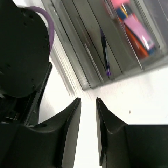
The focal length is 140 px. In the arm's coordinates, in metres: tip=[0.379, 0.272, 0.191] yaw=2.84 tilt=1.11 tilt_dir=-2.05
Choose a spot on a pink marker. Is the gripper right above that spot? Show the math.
Pink marker: at (138, 31)
Going straight down, the gripper lands at: (65, 106)
Error right in the image ≈ 0.079 m
Error up in the image ≈ 0.108 m
Image right, in the arm's axes = (cos(yaw), sin(yaw)) = (cos(2.84), sin(2.84)) = (-0.955, 0.297)
Image up, in the arm's axes = (-sin(yaw), cos(yaw)) = (-0.297, -0.955)
Move = error right * image right + error up * image up = 0.079 * (-0.955, 0.297) + 0.108 * (-0.297, -0.955) = (-0.108, -0.080) m
Goal = tip + move = (0.379, 0.272) + (-0.108, -0.080) = (0.271, 0.192) m
Length of the move = sqrt((-0.108)^2 + (-0.080)^2) = 0.134 m
Lined up (within 0.02 m)? 0.134 >= 0.02, so no
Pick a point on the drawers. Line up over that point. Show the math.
Drawers: at (97, 49)
Going straight down, the gripper lands at: (65, 106)
Error right in the image ≈ 0.049 m
Error up in the image ≈ 0.115 m
Image right, in the arm's axes = (cos(yaw), sin(yaw)) = (cos(2.84), sin(2.84)) = (-0.955, 0.297)
Image up, in the arm's axes = (-sin(yaw), cos(yaw)) = (-0.297, -0.955)
Move = error right * image right + error up * image up = 0.049 * (-0.955, 0.297) + 0.115 * (-0.297, -0.955) = (-0.081, -0.095) m
Goal = tip + move = (0.379, 0.272) + (-0.081, -0.095) = (0.298, 0.177) m
Length of the move = sqrt((-0.081)^2 + (-0.095)^2) = 0.125 m
Lined up before the move (within 0.02 m)? 0.125 >= 0.02, so no
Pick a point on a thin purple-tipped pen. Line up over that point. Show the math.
Thin purple-tipped pen: at (104, 52)
Going straight down, the gripper lands at: (65, 106)
Error right in the image ≈ 0.056 m
Error up in the image ≈ 0.100 m
Image right, in the arm's axes = (cos(yaw), sin(yaw)) = (cos(2.84), sin(2.84)) = (-0.955, 0.297)
Image up, in the arm's axes = (-sin(yaw), cos(yaw)) = (-0.297, -0.955)
Move = error right * image right + error up * image up = 0.056 * (-0.955, 0.297) + 0.100 * (-0.297, -0.955) = (-0.083, -0.079) m
Goal = tip + move = (0.379, 0.272) + (-0.083, -0.079) = (0.296, 0.193) m
Length of the move = sqrt((-0.083)^2 + (-0.079)^2) = 0.115 m
Lined up before the move (within 0.02 m)? 0.115 >= 0.02, so no
